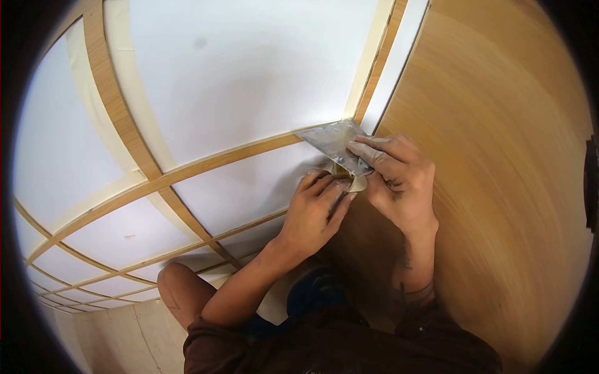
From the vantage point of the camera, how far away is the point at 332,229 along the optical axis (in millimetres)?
285

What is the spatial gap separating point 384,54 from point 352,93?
0.078m

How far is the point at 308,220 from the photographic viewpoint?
265 millimetres

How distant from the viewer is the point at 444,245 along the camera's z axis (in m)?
0.264

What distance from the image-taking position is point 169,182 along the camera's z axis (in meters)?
0.198

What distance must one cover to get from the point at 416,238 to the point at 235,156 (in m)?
0.262

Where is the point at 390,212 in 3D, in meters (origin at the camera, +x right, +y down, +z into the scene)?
(0.101, 0.034, 0.215)

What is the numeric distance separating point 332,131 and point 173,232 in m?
0.353

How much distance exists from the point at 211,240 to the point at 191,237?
0.053m

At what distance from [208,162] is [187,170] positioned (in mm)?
30

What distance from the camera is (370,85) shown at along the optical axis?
0.801 ft

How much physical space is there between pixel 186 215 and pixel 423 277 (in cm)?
40.3

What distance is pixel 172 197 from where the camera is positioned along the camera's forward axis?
0.728ft

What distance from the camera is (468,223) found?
0.710 ft

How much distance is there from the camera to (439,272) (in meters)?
0.280

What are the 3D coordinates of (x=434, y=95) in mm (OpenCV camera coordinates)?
(182, -128, 207)

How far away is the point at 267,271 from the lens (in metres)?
0.277

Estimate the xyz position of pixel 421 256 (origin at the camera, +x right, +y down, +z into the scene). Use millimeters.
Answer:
(166, 104, 227)
